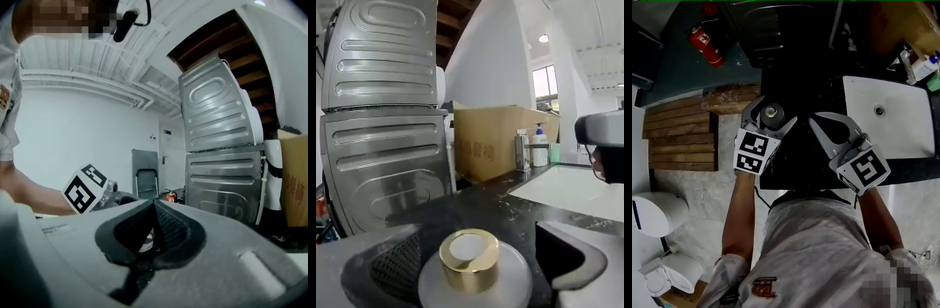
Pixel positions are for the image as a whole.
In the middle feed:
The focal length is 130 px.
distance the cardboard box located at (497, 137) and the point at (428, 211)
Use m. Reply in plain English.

As the crow flies, the cardboard box located at (497, 137) to the point at (428, 211) is 0.468 meters.

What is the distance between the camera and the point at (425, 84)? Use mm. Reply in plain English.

The point at (425, 84) lies at roughly 545 millimeters from the camera.

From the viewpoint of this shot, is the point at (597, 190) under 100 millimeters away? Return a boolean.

False

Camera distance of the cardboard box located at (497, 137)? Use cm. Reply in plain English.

The camera is separated from the cardboard box located at (497, 137) by 62.9 centimeters.

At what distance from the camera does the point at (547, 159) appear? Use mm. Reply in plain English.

Along the camera's viewing axis, the point at (547, 159) is 578 millimeters out.

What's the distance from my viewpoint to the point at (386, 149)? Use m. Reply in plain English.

From the lens, the point at (386, 149) is about 0.472 meters away.

